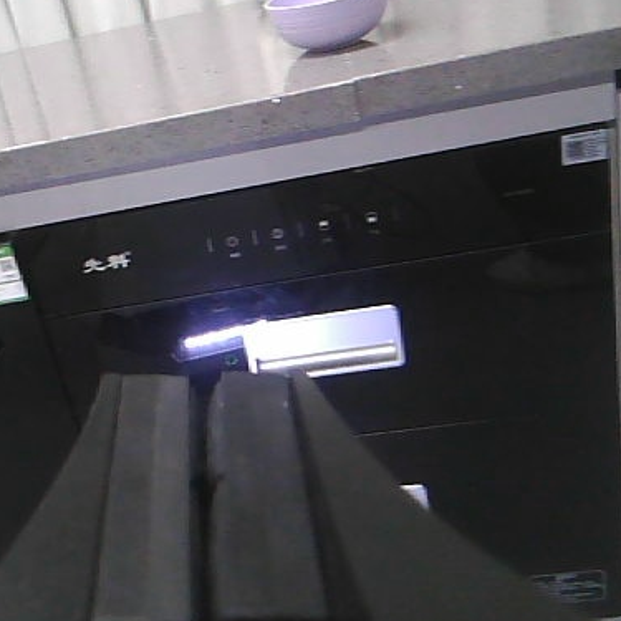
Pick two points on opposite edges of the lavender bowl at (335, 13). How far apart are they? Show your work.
Physical size ≈ 11.3 cm
Edges: (277, 28), (387, 1)
Size in the image = √((387 − 277)² + (28 − 1)²) = 113 px
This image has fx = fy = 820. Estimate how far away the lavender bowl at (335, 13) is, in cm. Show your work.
Depth = focal length × physical size ÷ size in the image = 820 × 11.3 ÷ 113 = 82.0 cm
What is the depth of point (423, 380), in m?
0.882
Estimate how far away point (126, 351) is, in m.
0.905
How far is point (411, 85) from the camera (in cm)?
74.8
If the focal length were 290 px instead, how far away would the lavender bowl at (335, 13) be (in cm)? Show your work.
Depth = focal length × physical size ÷ size in the image = 290 × 11.3 ÷ 113 = 29.0 cm
